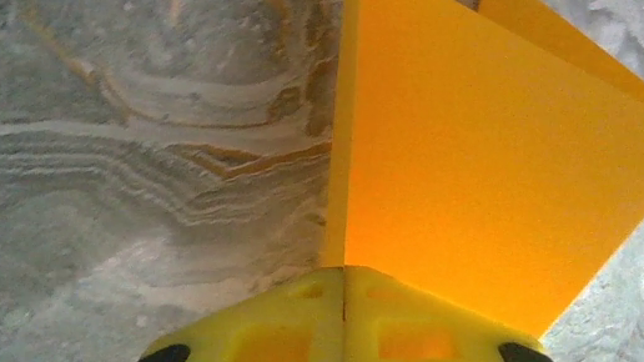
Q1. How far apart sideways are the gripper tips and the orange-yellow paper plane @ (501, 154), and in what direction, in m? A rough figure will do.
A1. right by 0.04

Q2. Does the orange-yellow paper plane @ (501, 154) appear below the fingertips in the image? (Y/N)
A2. N

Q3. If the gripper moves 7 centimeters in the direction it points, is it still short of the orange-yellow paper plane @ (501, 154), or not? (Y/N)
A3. N

